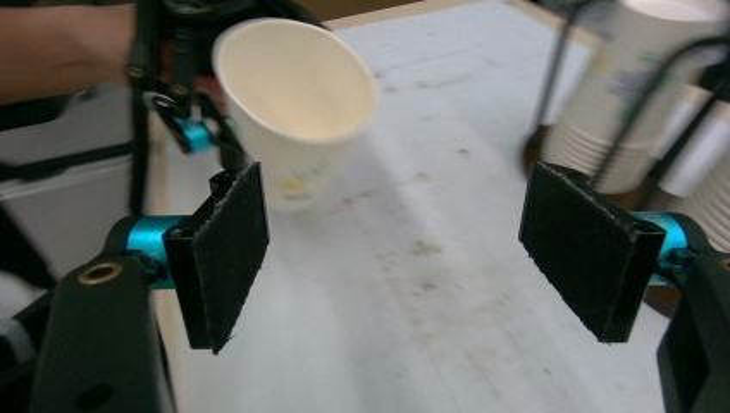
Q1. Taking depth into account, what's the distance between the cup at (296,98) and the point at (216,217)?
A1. 0.143m.

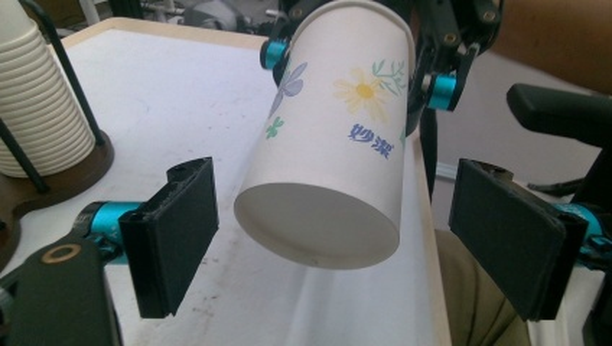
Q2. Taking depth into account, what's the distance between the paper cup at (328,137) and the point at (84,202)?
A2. 0.246m.

